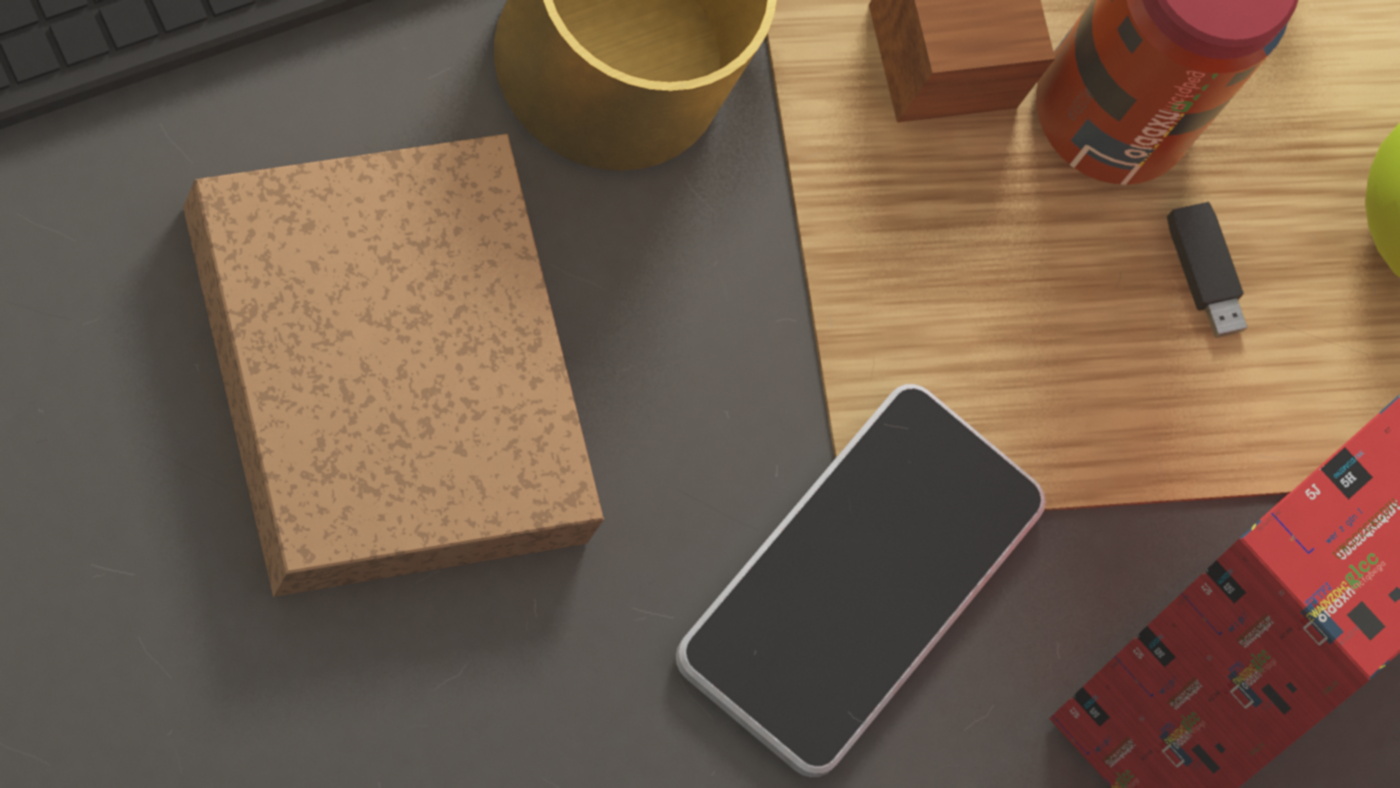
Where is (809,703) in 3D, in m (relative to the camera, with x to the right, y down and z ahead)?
(0.038, 0.108, 1.933)

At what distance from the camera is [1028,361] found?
200.7 centimetres

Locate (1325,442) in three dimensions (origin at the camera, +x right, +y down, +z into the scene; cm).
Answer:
(22.9, 1.8, 202.5)

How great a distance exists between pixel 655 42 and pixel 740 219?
7.2 centimetres

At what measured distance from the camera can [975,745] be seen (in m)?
1.96

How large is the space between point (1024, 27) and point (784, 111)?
9.3 cm

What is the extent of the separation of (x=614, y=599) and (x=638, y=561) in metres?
0.02

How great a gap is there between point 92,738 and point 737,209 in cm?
31.3

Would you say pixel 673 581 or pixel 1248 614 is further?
pixel 673 581

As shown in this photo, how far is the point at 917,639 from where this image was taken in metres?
1.95

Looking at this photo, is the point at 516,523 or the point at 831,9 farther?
the point at 831,9

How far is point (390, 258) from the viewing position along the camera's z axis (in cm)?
193.3

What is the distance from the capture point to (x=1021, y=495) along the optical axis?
1.98 metres

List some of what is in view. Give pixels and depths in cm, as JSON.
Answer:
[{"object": "phone", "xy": [860, 580], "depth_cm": 195.4}]

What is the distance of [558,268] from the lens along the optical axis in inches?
77.88

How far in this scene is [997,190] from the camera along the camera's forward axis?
202.8cm

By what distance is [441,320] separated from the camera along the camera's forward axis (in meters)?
1.93
